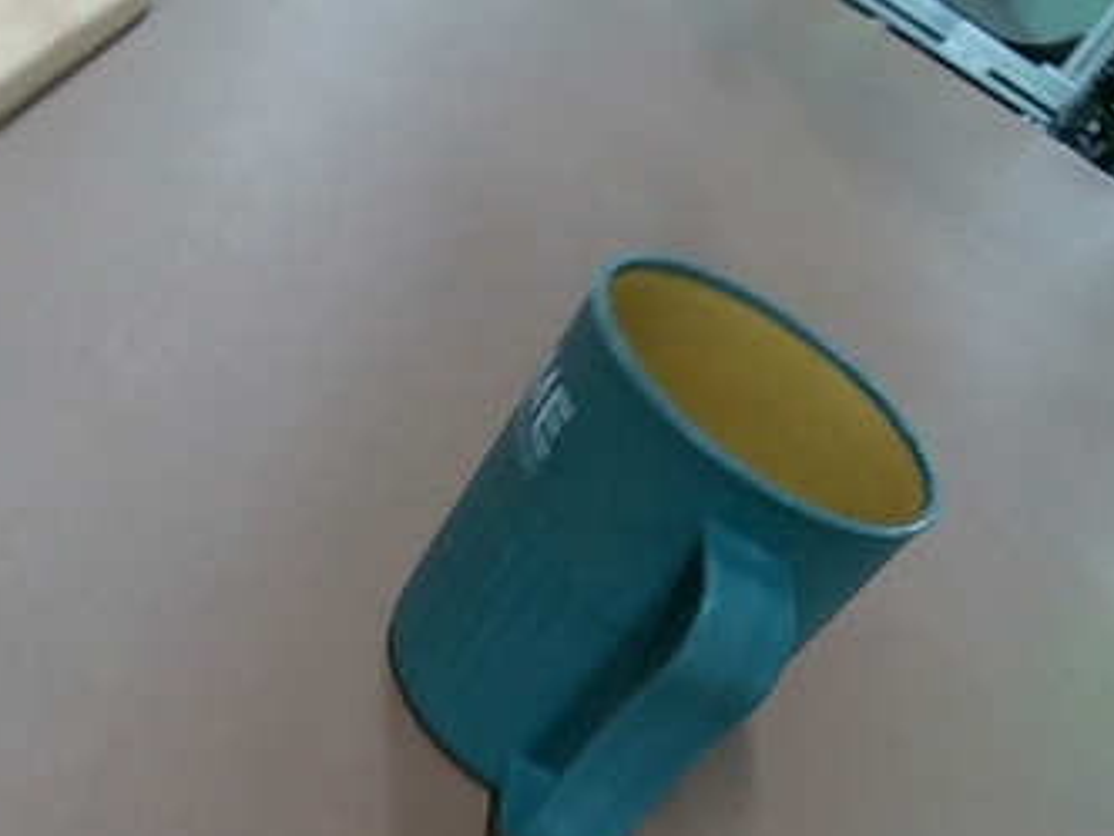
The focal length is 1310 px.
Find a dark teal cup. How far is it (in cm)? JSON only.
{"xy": [702, 481], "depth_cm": 22.5}
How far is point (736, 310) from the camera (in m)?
0.282
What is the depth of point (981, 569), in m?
0.482
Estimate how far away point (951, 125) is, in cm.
109.3
